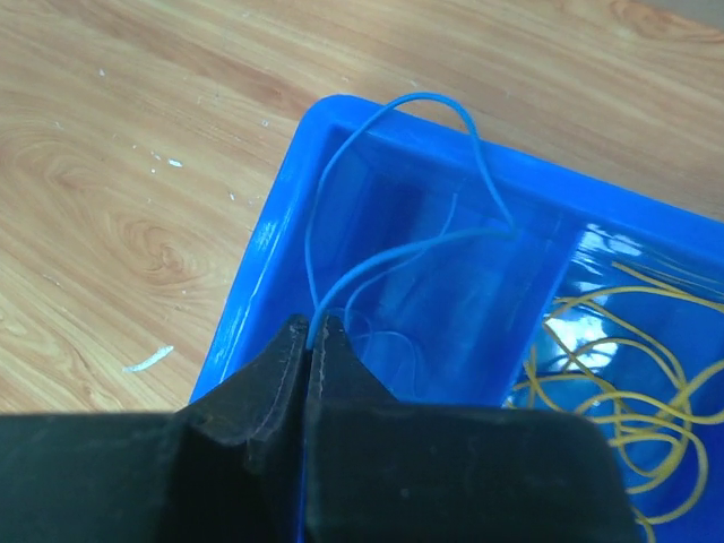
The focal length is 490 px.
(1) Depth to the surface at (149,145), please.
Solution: Approximately 252 mm.
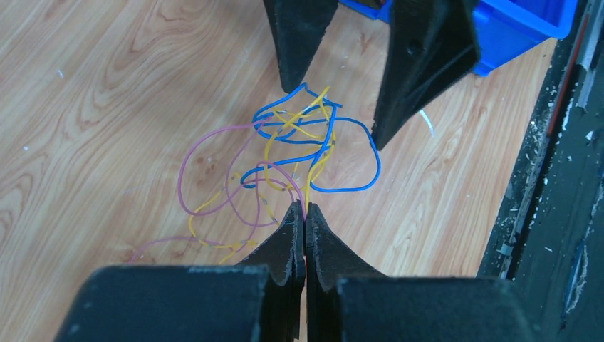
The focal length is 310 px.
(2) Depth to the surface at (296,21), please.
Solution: Approximately 211 mm.
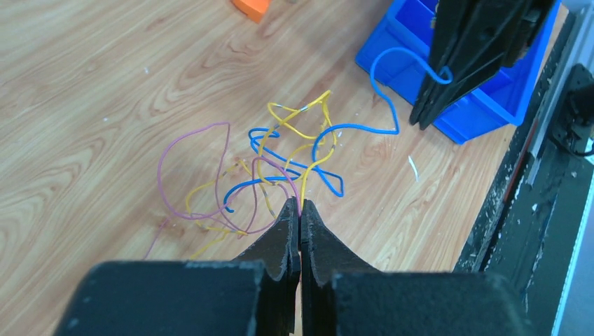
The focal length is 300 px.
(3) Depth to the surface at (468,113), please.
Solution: Approximately 364 mm.
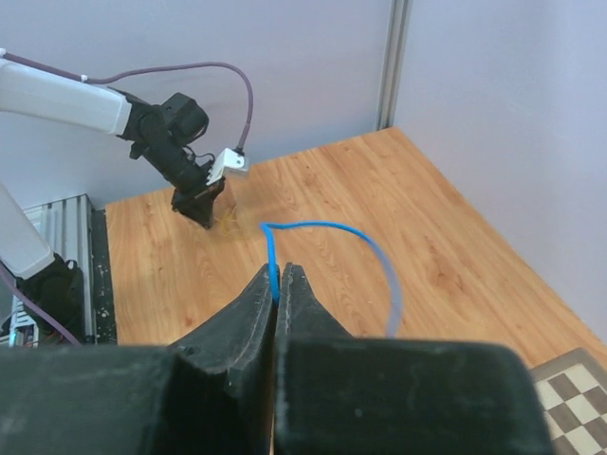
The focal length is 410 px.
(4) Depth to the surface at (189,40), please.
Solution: Approximately 733 mm.
